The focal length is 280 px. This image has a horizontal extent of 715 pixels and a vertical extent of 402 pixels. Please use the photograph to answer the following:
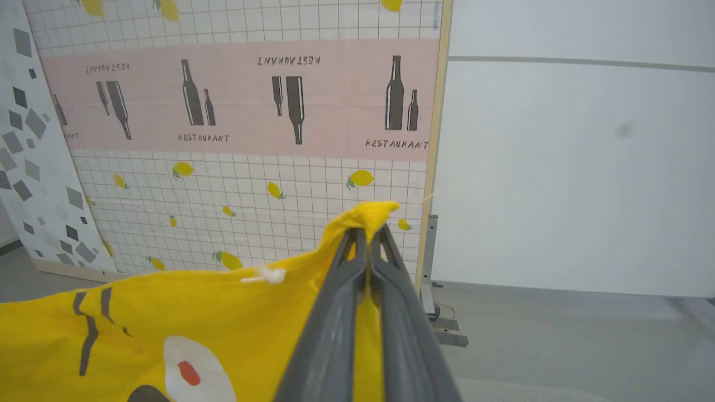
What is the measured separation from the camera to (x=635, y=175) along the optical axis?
0.830 metres

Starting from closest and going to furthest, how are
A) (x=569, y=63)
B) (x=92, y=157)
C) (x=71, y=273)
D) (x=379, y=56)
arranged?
1. (x=379, y=56)
2. (x=569, y=63)
3. (x=92, y=157)
4. (x=71, y=273)

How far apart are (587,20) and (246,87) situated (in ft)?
3.087

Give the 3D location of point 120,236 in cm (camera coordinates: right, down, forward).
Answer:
(-92.2, 13.7, 104.9)

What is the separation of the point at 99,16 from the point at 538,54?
1.244 m

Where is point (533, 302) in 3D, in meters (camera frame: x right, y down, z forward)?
(0.684, 0.396, 1.062)

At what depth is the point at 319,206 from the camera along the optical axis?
33.67 inches

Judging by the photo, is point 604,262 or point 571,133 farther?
point 604,262

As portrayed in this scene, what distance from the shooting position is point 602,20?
0.702 metres

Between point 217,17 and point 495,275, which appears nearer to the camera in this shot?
point 217,17

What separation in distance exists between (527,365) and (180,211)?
1251 millimetres

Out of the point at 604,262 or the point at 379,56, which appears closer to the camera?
the point at 379,56

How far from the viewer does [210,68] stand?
74.5 cm

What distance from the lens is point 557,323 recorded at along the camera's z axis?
0.989 meters

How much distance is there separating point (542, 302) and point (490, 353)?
1.115ft

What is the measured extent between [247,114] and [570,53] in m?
0.919

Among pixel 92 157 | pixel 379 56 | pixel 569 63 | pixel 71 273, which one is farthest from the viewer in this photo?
pixel 71 273

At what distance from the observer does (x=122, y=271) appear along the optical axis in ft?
3.725

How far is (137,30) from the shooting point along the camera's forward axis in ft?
2.404

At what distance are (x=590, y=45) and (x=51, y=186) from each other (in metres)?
1.875

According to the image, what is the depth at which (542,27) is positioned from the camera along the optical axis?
0.732 meters

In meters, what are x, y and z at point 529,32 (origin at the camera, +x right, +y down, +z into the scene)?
(0.474, -0.465, 0.741)

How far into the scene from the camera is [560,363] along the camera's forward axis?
849 millimetres
